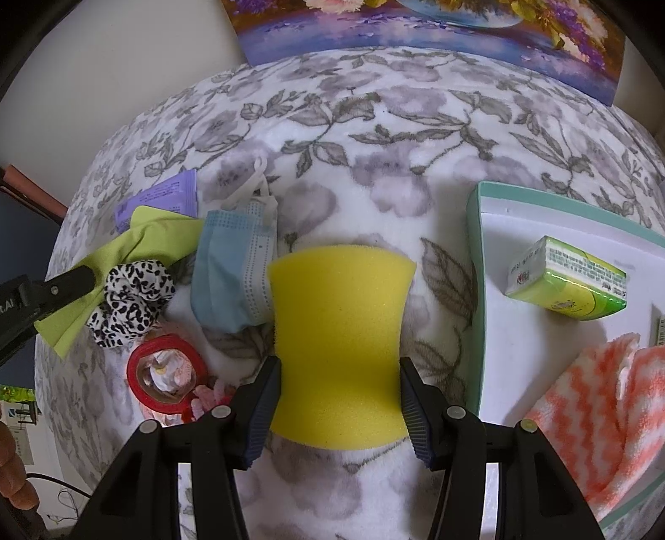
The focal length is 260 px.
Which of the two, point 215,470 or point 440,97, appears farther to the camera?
point 440,97

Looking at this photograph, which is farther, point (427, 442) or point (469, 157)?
point (469, 157)

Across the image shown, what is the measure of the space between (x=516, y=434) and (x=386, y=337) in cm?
7.0

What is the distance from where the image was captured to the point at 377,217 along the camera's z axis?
164mm

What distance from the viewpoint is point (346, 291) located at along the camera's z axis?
0.115 metres

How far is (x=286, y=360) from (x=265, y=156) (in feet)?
0.567

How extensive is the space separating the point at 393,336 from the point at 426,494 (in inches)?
4.01

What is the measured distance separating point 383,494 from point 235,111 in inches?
15.04

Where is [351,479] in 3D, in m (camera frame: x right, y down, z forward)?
(0.011, 0.119, 0.113)

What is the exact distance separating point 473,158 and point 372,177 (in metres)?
0.082

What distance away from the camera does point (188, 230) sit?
0.171 meters

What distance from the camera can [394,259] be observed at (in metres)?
0.124

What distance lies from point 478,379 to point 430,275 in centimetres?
6.6

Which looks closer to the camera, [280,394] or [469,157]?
[280,394]

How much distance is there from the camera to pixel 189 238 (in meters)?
0.172

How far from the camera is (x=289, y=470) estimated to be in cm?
12.1

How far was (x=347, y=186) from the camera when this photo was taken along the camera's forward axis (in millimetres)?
176

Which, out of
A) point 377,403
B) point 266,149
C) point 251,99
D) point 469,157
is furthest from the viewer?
point 251,99

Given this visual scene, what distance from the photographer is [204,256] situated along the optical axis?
14.9 cm

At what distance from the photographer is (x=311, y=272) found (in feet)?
0.397

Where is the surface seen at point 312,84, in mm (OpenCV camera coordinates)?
(-23, -211, 238)

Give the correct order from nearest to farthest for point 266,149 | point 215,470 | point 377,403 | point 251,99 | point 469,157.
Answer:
point 215,470
point 377,403
point 469,157
point 266,149
point 251,99

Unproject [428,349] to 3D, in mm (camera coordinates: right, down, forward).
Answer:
(53, 43, 130)
